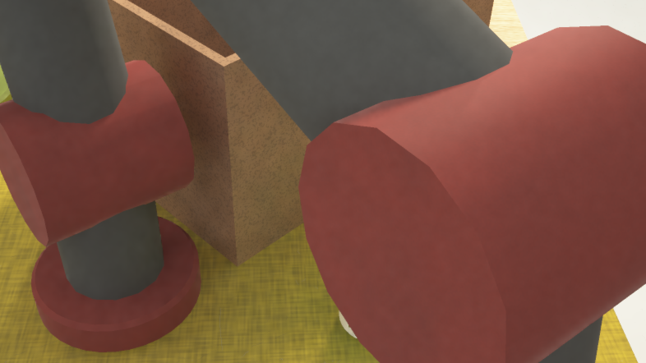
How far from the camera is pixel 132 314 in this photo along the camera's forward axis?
2.085 feet

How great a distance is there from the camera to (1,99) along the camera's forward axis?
34.33 inches

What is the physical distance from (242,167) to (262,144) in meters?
0.03

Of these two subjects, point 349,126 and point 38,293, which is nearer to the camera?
point 349,126

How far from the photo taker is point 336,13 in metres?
0.28

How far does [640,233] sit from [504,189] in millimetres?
61

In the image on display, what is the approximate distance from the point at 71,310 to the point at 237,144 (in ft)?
0.64

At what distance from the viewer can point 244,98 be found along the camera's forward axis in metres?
0.62

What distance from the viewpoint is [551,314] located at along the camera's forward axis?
242 millimetres

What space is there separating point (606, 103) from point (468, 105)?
50mm

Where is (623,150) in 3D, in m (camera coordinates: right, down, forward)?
(0.100, -0.010, 0.255)

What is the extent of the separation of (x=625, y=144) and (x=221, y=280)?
1.666 ft

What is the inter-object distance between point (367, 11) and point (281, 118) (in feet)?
1.28

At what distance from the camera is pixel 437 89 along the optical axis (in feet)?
0.89

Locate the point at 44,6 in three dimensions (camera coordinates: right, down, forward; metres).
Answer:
(-0.183, -0.115, 0.508)

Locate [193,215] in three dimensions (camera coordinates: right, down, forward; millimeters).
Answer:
(-125, 33, 744)

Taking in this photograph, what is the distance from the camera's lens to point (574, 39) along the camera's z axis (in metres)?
0.29

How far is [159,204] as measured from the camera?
79.0cm

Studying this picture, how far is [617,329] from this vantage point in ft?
2.23
